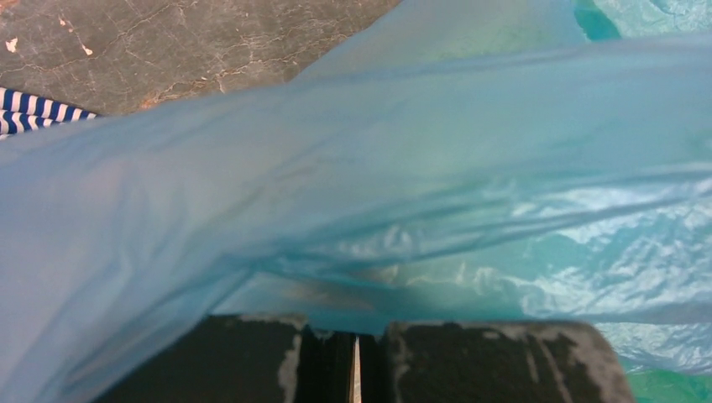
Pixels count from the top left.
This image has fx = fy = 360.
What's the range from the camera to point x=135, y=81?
around 29.6cm

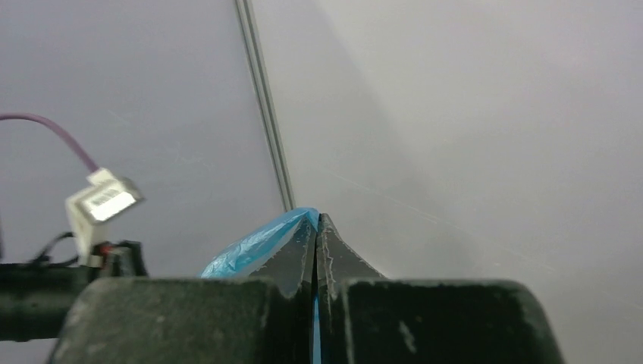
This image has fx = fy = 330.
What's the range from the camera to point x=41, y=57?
around 56.3cm

